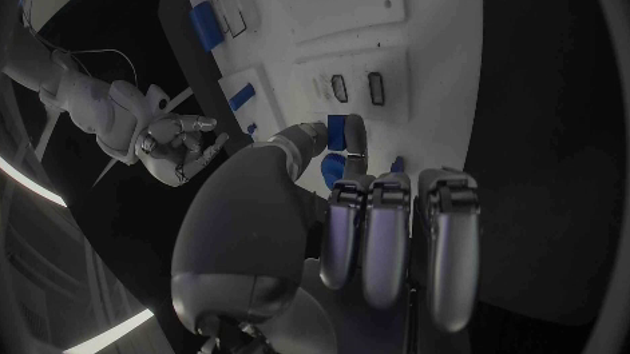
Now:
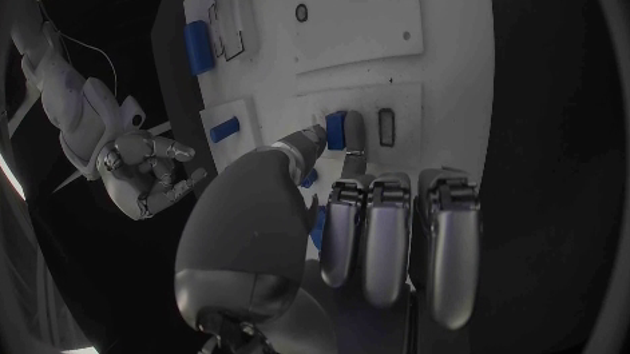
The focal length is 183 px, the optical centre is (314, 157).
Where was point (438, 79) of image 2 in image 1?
[423, 43]
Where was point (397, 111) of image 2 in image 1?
[386, 74]
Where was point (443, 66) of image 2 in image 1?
[428, 30]
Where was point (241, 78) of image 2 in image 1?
[249, 48]
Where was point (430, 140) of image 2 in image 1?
[419, 100]
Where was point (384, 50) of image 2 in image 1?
[368, 18]
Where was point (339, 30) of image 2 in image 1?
[325, 2]
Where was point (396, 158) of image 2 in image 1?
[387, 116]
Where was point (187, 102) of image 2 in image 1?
[205, 71]
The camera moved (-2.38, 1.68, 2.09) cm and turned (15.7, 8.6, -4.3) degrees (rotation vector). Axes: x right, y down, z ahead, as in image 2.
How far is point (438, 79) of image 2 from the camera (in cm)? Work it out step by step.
In image 1: (423, 43)
Lens distortion: too large to triangulate
Estimated depth ≈ 10.3 cm
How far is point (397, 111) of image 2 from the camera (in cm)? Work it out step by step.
In image 1: (386, 74)
Lens distortion: too large to triangulate
Estimated depth ≈ 12.1 cm
